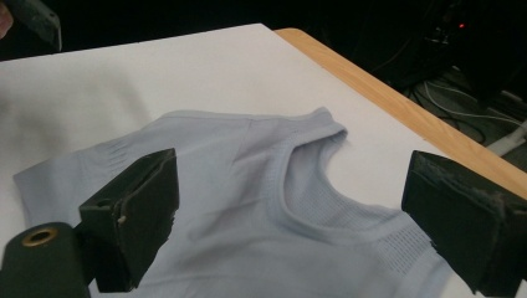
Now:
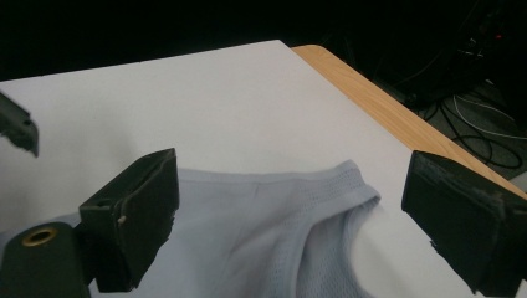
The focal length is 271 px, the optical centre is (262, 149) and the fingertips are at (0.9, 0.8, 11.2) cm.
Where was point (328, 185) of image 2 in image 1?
[306, 123]
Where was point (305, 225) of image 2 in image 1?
[289, 147]
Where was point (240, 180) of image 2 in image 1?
[237, 117]
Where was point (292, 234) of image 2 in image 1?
[279, 155]
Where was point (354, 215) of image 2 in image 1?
[328, 147]
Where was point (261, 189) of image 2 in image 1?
[253, 123]
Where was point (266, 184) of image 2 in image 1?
[257, 121]
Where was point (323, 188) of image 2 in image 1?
[302, 125]
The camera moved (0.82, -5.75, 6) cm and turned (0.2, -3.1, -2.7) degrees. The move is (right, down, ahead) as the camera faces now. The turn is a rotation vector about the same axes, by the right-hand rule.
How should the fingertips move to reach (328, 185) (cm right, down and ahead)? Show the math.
Same point in image 1: (306, 123)
Lens distortion: small
Corrected for the turn = (306, 123) rotated by (-0.2, 3.1, 2.7) degrees = (322, 126)
Disparity in y = 126 − 185 = -59 px
Pixels from centre = 126 − 149 = -23 px
Depth = (focal length × move down − pixels from centre × move ahead) / disparity = (271 × (-5.75) − (-23) × 6) / (-59) = (-1558.25 − (-138)) / (-59) = -1420.25 / (-59) = 24.1 cm
Right of the camera = (x − centre x) × depth / focal length = (328 − 262) × 24.1 / 271 = 5.9 cm
Down from the camera = (y − centre y) × depth / focal length = (185 − 149) × 24.1 / 271 = 3.2 cm
From the fingertips = (right, down, depth) − fingertips = (5.9, 3.2, 24.1) − (0.9, 0.8, 11.2) = (5.0, 2.4, 12.9) cm
If I closed now, would that point be between the fingertips? no
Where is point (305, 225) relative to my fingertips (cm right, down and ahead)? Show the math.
Same point in image 1: (289, 147)
Lens distortion: small
Corrected for the turn = (289, 147) rotated by (-0.2, 3.1, 2.7) degrees = (304, 150)
Disparity in y = 150 − 225 = -75 px
Pixels from centre = 150 − 149 = 1 px
Depth = (focal length × move down − pixels from centre × move ahead) / disparity = (271 × (-5.75) − 1 × 6) / (-75) = (-1558.25 − 6) / (-75) = -1564.25 / (-75) = 20.9 cm
Right of the camera = (x − centre x) × depth / focal length = (305 − 262) × 20.9 / 271 = 3.3 cm
Down from the camera = (y − centre y) × depth / focal length = (225 − 149) × 20.9 / 271 = 5.9 cm
From the fingertips = (right, down, depth) − fingertips = (3.3, 5.9, 20.9) − (0.9, 0.8, 11.2) = (2.4, 5.1, 9.7) cm
If I closed now, would that point be between the fingertips? no
